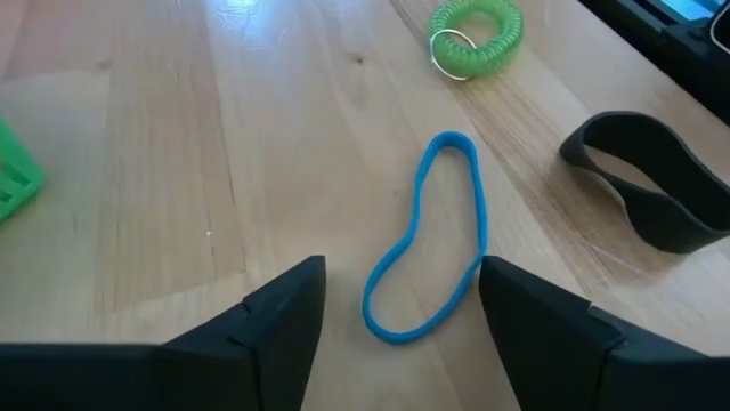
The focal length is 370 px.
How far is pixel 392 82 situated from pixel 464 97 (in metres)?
0.032

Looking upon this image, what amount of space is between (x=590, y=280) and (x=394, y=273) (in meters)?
0.061

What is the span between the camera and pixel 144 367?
0.116 ft

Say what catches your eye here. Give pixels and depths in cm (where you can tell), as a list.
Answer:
- blue rubber band (428, 239)
- green coil (477, 27): 17.7 cm
- black band (645, 195)

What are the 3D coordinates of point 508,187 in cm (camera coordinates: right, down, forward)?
(5.0, -0.8, 13.2)

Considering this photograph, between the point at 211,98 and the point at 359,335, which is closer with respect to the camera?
the point at 359,335

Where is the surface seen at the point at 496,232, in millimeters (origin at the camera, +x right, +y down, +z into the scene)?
(43, 8, 123)

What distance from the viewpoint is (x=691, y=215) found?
10.4cm

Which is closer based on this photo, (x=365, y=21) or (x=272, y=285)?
(x=272, y=285)

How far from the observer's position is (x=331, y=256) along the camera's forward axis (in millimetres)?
121

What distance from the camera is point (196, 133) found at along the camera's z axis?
152 millimetres

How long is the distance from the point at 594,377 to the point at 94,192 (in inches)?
6.48

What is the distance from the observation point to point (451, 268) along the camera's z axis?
4.60 inches

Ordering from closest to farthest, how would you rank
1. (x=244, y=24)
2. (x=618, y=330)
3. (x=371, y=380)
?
1. (x=618, y=330)
2. (x=371, y=380)
3. (x=244, y=24)

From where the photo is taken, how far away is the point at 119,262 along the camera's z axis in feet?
0.402

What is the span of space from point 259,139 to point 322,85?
0.039 m

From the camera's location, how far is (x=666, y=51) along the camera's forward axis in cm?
16.6

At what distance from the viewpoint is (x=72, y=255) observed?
0.125m
